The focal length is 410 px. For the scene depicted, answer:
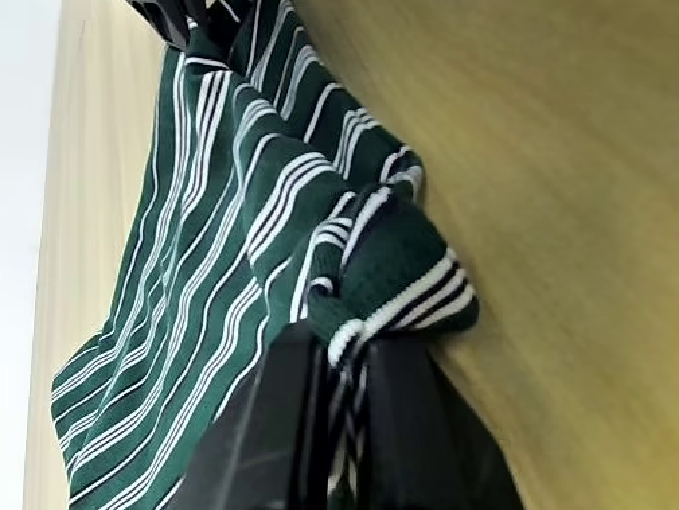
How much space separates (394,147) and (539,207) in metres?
0.038

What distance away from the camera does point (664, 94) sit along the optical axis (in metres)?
0.069

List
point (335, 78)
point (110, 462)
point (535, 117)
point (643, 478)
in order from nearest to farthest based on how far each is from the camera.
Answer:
1. point (643, 478)
2. point (535, 117)
3. point (335, 78)
4. point (110, 462)

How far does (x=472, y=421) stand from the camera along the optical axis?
6.0cm

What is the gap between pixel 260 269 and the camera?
119mm

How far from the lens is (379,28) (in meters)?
0.130

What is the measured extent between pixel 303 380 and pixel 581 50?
0.264 ft

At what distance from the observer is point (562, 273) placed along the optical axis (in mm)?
75

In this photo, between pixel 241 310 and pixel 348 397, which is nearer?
pixel 348 397

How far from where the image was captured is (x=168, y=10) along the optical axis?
178mm

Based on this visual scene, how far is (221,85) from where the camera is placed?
0.564 ft

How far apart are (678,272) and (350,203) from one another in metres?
0.063

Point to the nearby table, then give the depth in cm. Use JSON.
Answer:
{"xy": [597, 205], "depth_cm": 7.3}

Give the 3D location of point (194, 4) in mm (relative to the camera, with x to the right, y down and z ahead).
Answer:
(-61, -104, 177)

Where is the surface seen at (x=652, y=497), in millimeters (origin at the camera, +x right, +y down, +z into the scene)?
(47, 36, 59)

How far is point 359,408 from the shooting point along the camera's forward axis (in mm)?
72

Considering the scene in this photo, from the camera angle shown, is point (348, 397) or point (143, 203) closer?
point (348, 397)
